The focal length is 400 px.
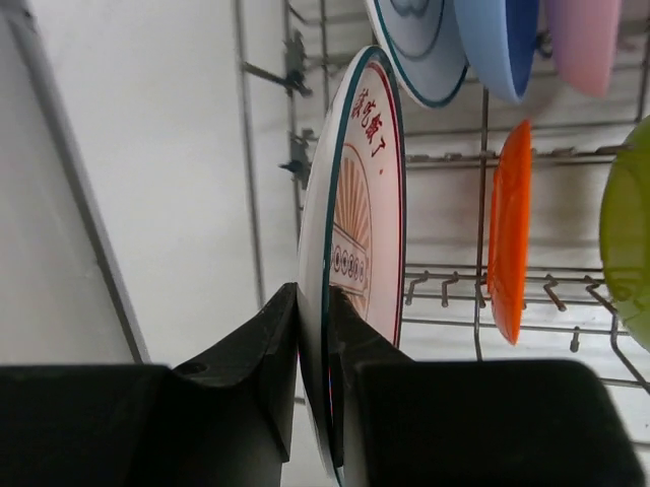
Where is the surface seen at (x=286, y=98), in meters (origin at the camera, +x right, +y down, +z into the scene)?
(-0.041, -0.151, 0.397)

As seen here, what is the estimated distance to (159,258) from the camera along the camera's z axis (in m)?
0.48

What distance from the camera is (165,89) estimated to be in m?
0.43

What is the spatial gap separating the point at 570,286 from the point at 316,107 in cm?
29.6

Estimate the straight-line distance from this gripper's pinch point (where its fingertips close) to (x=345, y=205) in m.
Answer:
0.04

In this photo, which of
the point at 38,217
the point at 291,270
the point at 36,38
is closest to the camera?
the point at 291,270

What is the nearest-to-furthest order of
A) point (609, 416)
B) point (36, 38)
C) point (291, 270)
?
1. point (609, 416)
2. point (291, 270)
3. point (36, 38)

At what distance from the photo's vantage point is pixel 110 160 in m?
0.47

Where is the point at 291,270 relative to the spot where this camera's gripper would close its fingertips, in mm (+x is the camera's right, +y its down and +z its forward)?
(-33, 7, 285)

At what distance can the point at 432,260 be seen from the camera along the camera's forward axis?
1.294 feet

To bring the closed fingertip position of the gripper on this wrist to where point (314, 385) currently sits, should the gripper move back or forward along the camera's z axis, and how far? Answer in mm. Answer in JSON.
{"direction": "back", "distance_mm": 35}

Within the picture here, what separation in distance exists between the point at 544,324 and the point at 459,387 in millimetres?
407

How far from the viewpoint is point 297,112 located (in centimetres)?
39.7

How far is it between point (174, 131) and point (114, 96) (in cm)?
8.6

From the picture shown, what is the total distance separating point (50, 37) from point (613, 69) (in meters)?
0.58

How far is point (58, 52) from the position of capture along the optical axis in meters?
0.46

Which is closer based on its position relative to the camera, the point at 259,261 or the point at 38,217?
the point at 259,261

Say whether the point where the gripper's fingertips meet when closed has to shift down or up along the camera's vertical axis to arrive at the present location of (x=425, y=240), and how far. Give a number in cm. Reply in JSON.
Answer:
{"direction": "up", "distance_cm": 2.4}

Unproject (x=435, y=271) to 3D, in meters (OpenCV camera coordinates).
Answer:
(0.107, 0.022, 0.396)

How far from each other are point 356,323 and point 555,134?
325 mm

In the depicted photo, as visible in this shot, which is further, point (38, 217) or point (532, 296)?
point (38, 217)

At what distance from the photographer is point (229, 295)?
1.519 feet

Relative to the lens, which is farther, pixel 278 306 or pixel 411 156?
pixel 411 156

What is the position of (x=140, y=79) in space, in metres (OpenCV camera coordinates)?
(-0.207, -0.187, 0.435)

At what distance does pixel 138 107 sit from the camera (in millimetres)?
443

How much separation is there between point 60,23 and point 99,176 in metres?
0.17

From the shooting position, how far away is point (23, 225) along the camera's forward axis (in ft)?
1.61
